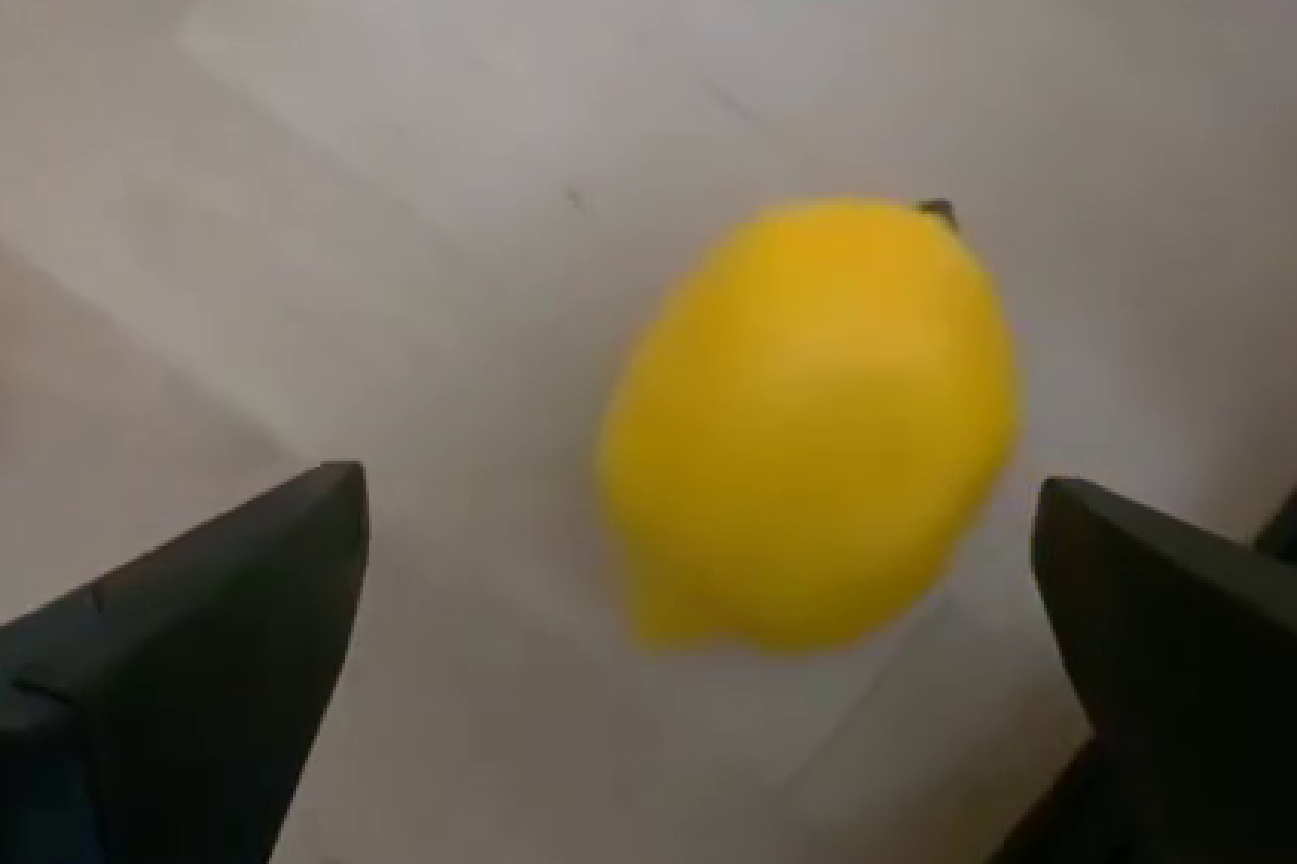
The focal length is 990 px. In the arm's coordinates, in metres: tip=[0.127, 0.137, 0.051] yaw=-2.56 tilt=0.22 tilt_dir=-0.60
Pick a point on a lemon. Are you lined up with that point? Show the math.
Lemon: at (813, 419)
Spot straight below the gripper: (712, 456)
Gap right in the image ~ 0.013 m
Gap up in the image ~ 0.006 m
Image right, in the arm's axes = (cos(yaw), sin(yaw)) = (cos(-2.56), sin(-2.56)) = (-0.836, -0.549)
Image up, in the arm's axes = (-sin(yaw), cos(yaw)) = (0.549, -0.836)
Move = gap right * image right + gap up * image up = 0.013 * (-0.836, -0.549) + 0.006 * (0.549, -0.836) = (-0.008, -0.012) m
New position = tip + move = (0.127, 0.137) + (-0.008, -0.012) = (0.119, 0.125) m
Distance to move = sqrt((-0.008)**2 + (-0.012)**2) = 0.014 m
Lined up (within 0.02 m)? 0.014 < 0.02, so yes
